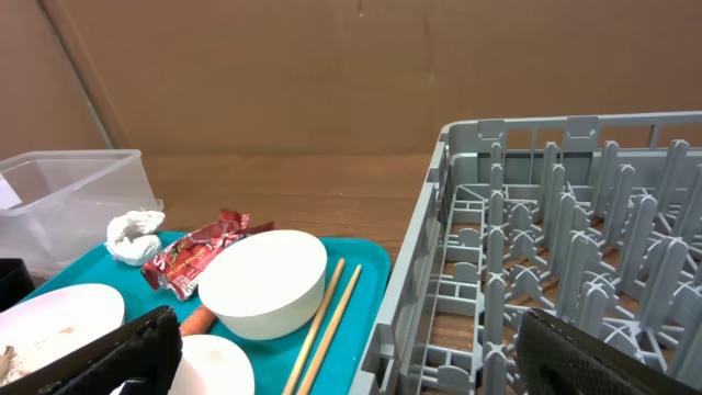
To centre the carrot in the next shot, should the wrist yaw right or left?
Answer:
left
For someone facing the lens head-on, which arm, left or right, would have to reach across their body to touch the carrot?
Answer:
left
